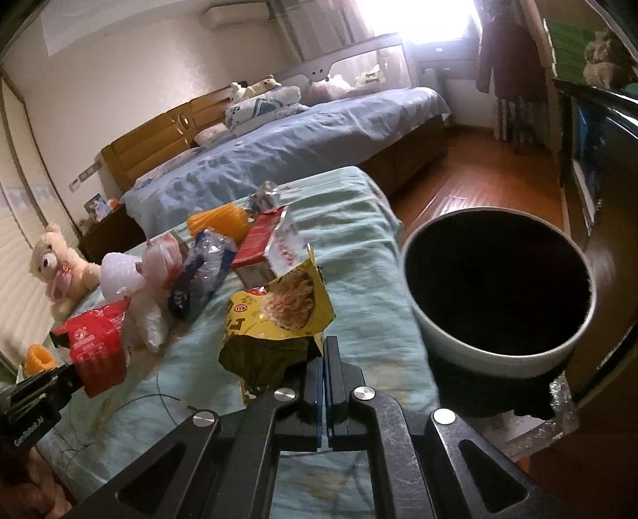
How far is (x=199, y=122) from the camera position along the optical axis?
5.715 feet

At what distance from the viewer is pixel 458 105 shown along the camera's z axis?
5.323ft

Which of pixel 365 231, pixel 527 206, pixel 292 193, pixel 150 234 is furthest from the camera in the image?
pixel 527 206

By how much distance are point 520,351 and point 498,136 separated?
200.7 cm

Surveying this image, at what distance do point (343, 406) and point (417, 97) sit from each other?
1.409 metres

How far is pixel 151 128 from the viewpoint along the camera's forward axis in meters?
1.487

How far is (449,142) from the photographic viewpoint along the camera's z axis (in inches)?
62.81

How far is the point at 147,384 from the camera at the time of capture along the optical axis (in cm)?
14.8

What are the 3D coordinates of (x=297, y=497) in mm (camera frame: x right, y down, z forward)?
(-9, 103, 78)

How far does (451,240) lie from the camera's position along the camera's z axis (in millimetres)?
249

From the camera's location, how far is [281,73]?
5.854ft

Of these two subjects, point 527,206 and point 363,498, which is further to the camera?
point 527,206

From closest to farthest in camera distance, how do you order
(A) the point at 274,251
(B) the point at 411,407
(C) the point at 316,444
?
(C) the point at 316,444, (B) the point at 411,407, (A) the point at 274,251

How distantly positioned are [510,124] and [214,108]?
91.91 inches

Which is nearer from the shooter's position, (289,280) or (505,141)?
(289,280)

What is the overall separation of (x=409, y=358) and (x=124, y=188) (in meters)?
2.119

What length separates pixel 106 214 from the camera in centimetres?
138.1

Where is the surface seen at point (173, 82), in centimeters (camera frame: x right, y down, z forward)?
(-114.7, -144.6, 147.4)

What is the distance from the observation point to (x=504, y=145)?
1389 mm

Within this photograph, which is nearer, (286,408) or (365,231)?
(286,408)

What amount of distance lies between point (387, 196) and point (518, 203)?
62.8cm

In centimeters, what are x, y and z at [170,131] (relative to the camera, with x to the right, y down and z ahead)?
(-113.9, -102.1, 160.1)

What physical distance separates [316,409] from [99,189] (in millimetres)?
2161
